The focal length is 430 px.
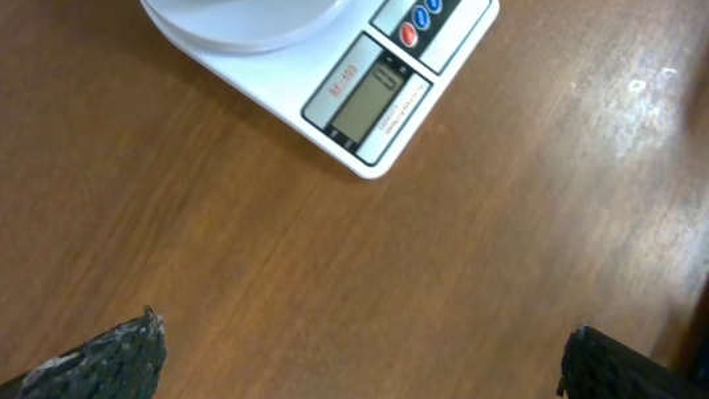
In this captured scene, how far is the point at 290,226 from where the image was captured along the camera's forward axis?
0.27 metres

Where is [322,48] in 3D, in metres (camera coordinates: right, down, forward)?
(-0.019, -0.093, 0.263)

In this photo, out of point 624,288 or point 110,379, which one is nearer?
point 110,379

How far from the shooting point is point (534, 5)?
11.66 inches

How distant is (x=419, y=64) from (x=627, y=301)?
0.20 meters

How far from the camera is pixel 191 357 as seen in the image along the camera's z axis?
258 millimetres

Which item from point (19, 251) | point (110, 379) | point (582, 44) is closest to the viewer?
point (110, 379)

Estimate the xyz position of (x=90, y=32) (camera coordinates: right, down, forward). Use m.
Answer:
(-0.174, -0.111, 0.287)

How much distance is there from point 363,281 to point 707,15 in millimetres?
313

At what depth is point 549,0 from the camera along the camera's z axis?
0.30m

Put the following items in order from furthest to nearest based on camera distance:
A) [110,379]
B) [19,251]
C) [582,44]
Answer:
[582,44] → [19,251] → [110,379]

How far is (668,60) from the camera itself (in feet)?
0.96

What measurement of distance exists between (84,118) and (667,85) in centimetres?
39.3

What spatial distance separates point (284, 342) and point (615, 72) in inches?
11.24

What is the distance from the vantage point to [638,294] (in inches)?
10.59

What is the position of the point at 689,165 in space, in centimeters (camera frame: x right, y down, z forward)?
(22.9, -2.4, 28.3)

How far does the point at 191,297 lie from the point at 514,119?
0.23 m

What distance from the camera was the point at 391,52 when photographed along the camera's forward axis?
10.53 inches

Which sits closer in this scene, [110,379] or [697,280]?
[110,379]

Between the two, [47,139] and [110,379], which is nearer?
[110,379]

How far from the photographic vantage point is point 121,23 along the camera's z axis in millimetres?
289

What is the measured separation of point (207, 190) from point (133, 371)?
196 millimetres

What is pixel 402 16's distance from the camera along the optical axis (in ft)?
0.89
